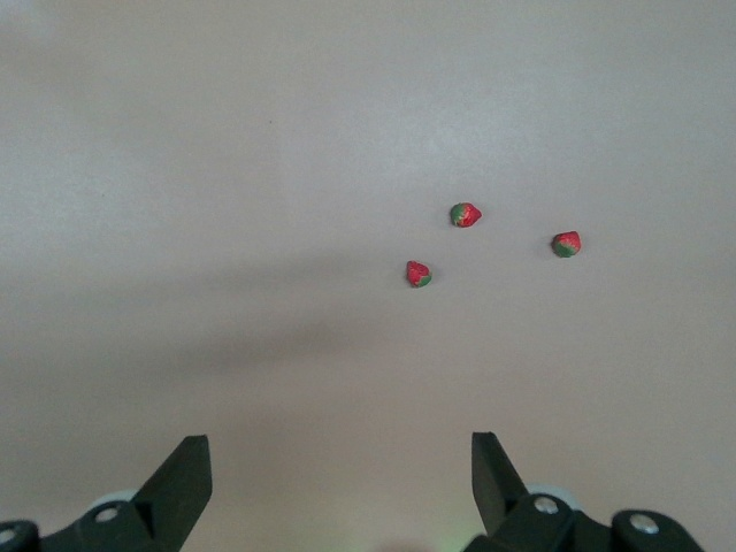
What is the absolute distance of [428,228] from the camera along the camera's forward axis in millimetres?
597

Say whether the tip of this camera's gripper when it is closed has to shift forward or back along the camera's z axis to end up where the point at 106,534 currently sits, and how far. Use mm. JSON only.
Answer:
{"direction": "back", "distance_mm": 66}

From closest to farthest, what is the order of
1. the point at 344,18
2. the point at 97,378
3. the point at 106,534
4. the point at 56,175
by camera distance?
the point at 106,534 < the point at 344,18 < the point at 56,175 < the point at 97,378

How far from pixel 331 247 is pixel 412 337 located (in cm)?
16.9

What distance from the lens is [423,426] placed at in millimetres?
654

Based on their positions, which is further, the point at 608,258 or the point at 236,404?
the point at 236,404

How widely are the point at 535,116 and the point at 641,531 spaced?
0.561m

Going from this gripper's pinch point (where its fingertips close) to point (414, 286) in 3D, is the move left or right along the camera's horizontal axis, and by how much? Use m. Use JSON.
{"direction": "right", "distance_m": 0.071}

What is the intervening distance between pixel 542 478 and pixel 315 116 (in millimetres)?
617

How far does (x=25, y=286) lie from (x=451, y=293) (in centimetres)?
59.2

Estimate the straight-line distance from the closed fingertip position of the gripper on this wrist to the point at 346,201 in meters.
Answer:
0.457

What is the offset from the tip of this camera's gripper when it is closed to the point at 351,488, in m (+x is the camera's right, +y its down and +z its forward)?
(-0.019, 0.261, 0.512)

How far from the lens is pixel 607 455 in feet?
2.165

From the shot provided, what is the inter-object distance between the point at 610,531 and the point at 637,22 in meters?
0.638

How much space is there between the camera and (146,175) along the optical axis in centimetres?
58.4

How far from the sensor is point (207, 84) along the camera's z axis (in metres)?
0.561

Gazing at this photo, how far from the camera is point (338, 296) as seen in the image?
0.617 m

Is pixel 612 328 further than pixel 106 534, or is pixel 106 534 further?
pixel 612 328

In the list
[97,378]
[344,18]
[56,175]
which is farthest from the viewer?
[97,378]

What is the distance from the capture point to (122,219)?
595 millimetres

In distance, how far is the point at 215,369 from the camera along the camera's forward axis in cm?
63.9

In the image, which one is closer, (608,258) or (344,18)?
(344,18)

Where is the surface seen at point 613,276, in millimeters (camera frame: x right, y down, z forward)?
(333, -2, 607)

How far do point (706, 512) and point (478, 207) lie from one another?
589 mm

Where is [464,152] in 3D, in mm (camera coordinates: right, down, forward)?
(121, -163, 577)

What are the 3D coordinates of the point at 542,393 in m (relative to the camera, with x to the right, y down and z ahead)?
(0.248, 0.168, 0.641)

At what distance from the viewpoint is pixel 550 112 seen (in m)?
0.565
